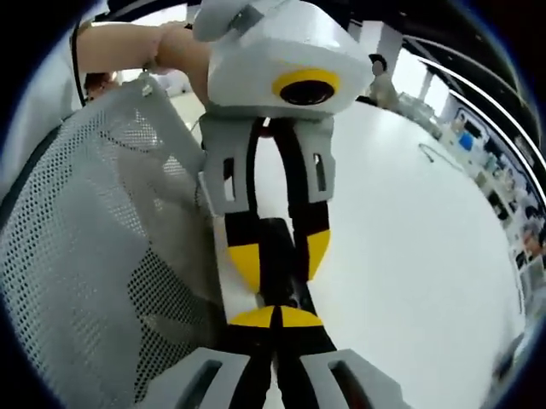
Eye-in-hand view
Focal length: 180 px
Q1. Is the remote seen at (x=273, y=242) out past 11 centimetres from the camera?
A: No
B: Yes
A1. B

Q2. Is the spot at pixel (x=412, y=192) out past 56 centimetres from the camera?
A: No
B: Yes
A2. A

Q3. Is the spot at pixel (x=208, y=108) out past 13 centimetres from the camera?
A: No
B: Yes
A3. A

